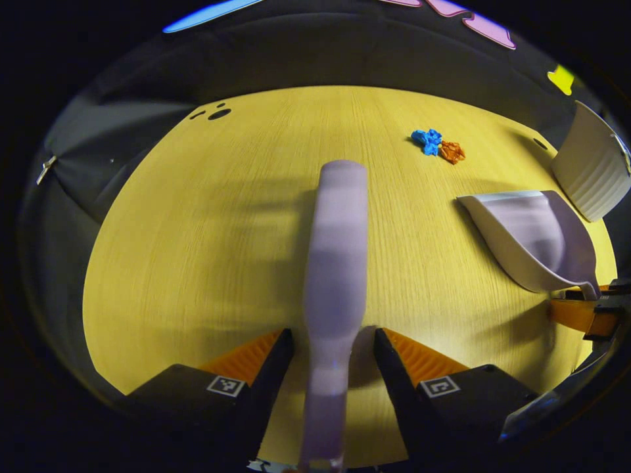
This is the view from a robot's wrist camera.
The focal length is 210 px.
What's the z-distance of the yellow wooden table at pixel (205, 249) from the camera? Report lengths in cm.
17.7
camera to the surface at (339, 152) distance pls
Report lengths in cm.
22.8
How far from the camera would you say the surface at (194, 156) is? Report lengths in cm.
25.9
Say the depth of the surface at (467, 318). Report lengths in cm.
12.5
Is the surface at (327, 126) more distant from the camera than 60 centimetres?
no
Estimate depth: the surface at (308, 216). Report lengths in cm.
18.5
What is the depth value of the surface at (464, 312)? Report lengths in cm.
12.9
